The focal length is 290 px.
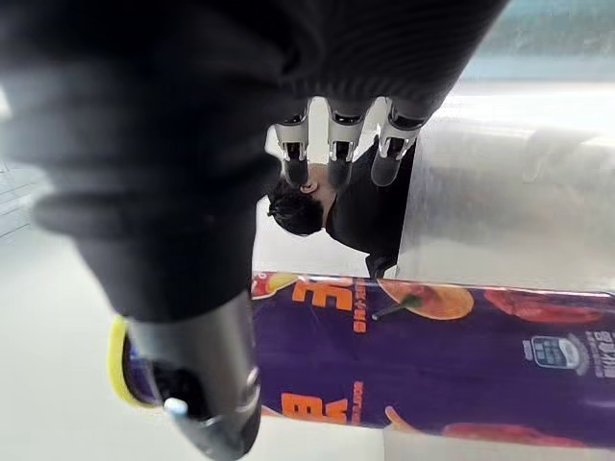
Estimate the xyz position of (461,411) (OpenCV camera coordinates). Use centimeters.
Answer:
(5.1, 5.4, 9.1)

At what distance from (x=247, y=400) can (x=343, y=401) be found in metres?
0.037

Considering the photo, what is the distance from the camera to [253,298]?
0.105m

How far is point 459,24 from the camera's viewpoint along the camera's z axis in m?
0.059

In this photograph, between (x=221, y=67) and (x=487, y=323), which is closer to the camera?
(x=221, y=67)

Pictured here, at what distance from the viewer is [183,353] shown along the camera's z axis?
0.208ft

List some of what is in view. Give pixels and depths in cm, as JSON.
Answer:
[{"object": "can", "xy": [432, 356], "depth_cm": 9.2}]

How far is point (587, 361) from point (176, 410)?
12.1 cm

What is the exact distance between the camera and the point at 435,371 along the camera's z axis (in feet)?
0.301

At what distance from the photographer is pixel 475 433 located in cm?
9.4

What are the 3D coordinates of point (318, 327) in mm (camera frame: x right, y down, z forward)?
(6, 29, 98)

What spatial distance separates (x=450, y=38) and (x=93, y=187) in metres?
0.076

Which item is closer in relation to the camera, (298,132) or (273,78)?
(273,78)

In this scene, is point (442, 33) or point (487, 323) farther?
point (487, 323)

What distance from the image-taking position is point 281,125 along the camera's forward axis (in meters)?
0.153

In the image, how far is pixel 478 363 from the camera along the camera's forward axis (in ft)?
0.296

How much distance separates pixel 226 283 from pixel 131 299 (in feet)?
0.060

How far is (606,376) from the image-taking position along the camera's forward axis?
87mm
